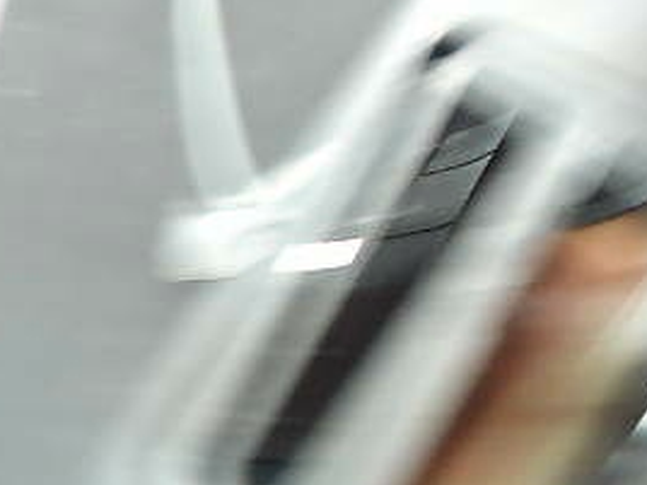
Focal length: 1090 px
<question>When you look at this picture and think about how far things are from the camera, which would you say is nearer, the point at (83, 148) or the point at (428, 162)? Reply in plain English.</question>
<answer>The point at (428, 162), it seems.</answer>
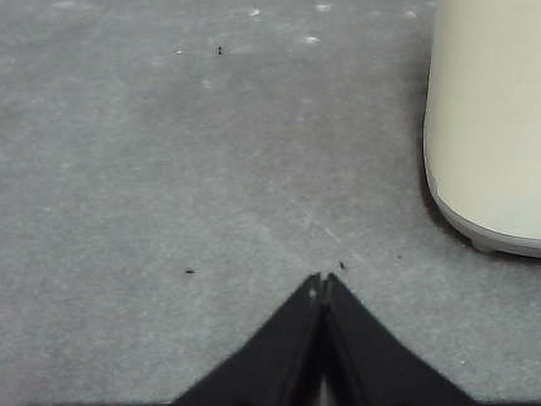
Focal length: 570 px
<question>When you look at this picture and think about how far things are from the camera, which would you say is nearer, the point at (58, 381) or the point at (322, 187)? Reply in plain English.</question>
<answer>The point at (58, 381), it seems.</answer>
